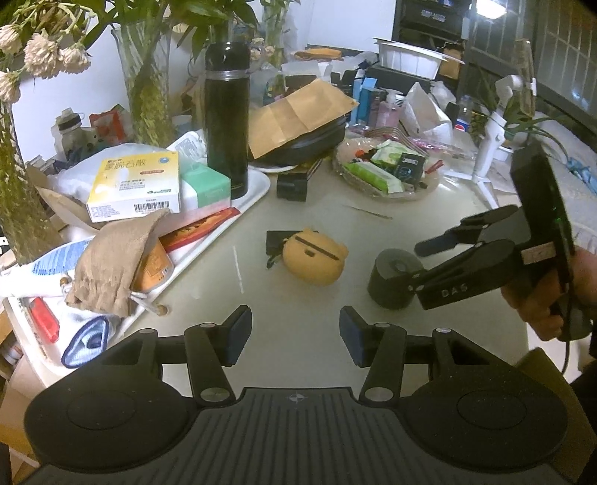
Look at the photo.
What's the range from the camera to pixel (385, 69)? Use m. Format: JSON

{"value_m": 0.715}

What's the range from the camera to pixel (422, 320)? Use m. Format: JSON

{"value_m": 0.286}

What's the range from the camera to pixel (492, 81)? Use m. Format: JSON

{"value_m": 1.272}

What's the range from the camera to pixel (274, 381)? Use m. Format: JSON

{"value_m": 0.228}

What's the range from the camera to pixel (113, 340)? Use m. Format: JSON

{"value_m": 0.211}

